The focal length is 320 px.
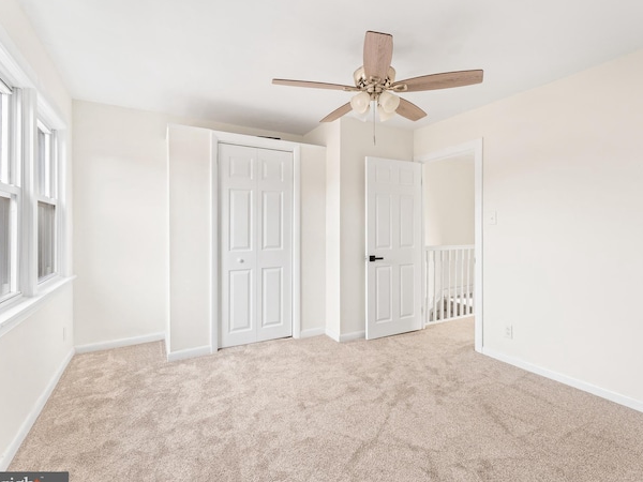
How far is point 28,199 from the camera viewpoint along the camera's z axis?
77.6 inches

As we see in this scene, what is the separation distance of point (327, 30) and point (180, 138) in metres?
1.81

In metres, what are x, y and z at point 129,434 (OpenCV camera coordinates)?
(-1.14, 1.15, 1.90)

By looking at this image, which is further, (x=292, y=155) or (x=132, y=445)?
(x=292, y=155)

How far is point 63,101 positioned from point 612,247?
4.53 m

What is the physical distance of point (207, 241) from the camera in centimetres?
321

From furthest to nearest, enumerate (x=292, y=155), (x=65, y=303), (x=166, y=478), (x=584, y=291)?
(x=292, y=155) → (x=65, y=303) → (x=584, y=291) → (x=166, y=478)

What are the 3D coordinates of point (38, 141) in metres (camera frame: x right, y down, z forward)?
(-2.12, -0.74, 2.42)

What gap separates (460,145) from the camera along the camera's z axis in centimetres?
335

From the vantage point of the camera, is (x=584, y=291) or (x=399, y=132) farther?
(x=399, y=132)

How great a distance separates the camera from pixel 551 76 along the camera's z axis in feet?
8.12

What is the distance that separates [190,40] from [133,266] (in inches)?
91.1

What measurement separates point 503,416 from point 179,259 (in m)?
2.94

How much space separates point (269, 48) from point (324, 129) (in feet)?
5.40

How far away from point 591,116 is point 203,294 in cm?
364

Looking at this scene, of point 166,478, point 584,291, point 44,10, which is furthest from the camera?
point 584,291

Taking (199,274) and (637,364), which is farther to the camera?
(199,274)

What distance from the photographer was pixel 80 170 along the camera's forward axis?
10.3 feet

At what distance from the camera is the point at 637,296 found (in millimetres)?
2121

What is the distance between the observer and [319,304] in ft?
12.3

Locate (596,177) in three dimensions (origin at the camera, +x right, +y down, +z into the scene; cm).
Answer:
(206, -48, 232)

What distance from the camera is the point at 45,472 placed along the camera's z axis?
5.18 feet

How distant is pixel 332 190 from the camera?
364 cm
